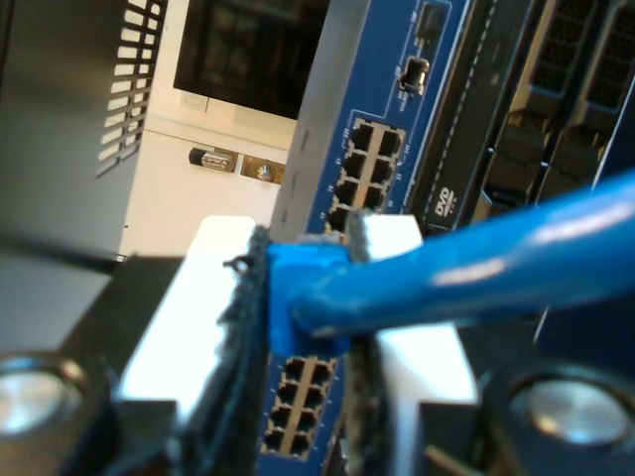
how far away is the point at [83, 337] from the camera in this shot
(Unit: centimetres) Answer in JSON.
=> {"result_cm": 7.0}
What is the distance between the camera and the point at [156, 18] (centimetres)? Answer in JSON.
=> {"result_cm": 59.0}
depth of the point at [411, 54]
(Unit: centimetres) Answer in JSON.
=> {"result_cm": 28.3}
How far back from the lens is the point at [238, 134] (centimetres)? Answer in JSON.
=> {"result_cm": 295.3}
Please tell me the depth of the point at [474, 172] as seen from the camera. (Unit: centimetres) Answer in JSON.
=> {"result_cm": 29.1}
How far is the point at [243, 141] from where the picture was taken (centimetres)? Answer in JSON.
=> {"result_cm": 296.3}
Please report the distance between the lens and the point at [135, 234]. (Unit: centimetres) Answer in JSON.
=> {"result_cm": 305.7}
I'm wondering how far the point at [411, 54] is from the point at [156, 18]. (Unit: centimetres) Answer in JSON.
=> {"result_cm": 39.0}
